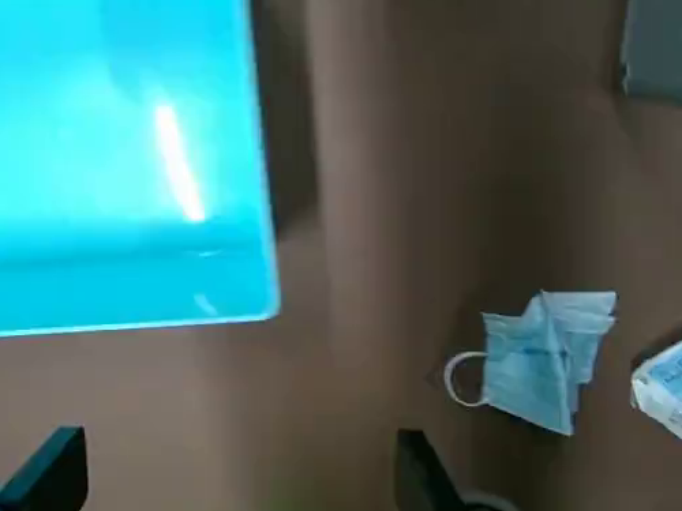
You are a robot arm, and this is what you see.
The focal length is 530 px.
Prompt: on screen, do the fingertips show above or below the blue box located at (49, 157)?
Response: below

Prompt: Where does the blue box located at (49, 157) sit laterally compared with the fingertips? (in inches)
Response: left: 6.7 in

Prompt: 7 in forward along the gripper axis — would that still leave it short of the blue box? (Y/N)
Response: Y

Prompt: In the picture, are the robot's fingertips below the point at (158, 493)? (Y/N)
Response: N

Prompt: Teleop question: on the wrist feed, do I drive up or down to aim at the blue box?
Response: up

